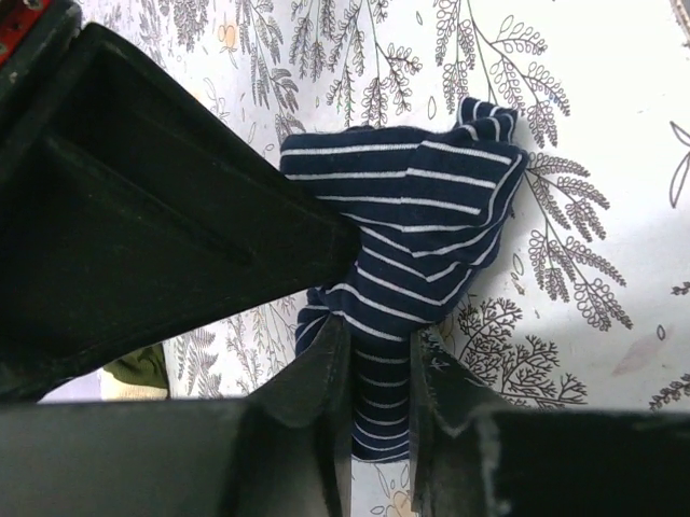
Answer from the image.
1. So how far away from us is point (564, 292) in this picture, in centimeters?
Approximately 11.6 centimeters.
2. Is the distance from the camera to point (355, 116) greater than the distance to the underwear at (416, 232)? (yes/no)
Yes
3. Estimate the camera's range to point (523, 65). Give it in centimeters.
It's about 12.0 centimeters away.
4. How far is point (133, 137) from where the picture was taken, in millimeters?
The camera is 101 millimeters from point (133, 137).
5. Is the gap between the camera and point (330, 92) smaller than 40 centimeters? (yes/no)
Yes
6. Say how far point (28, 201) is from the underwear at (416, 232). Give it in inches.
The distance is about 3.2 inches.
